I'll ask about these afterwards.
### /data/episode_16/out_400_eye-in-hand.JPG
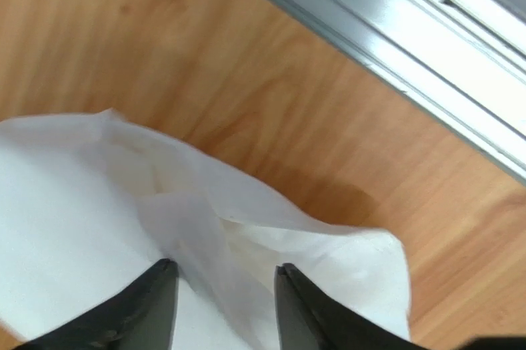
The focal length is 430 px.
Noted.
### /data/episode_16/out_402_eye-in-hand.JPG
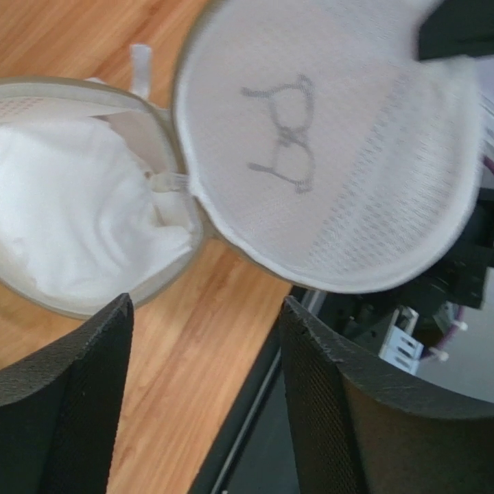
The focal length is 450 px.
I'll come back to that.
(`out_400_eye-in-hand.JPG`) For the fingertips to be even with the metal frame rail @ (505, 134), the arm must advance 0.055 m.
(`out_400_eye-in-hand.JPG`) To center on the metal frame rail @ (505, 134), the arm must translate right.
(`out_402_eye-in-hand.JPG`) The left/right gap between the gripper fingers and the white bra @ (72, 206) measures 0.098 m to the left.
